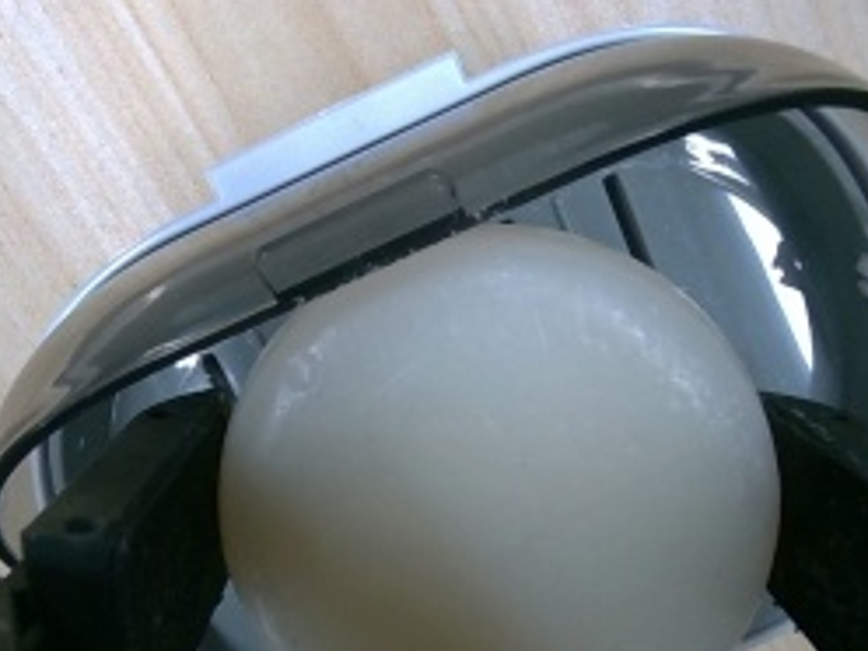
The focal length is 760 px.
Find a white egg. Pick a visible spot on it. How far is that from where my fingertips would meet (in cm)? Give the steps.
Where the fingertips would meet: at (482, 435), depth ≈ 11.2 cm
White egg: at (495, 498), depth ≈ 7.8 cm
Forward = object depth - fingertip depth = 7.8 - 11.2 = -3.4 cm
Right of the fingertips ≈ -0.1 cm
Down from the fingertips ≈ 0.5 cm
Straight-line distance = √(forward² + right² + down²) = √((-3.4)² + (-0.1)² + 0.5²) = 3.4 cm
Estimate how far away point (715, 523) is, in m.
0.082
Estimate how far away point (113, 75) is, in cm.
13.4
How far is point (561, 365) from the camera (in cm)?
7.6
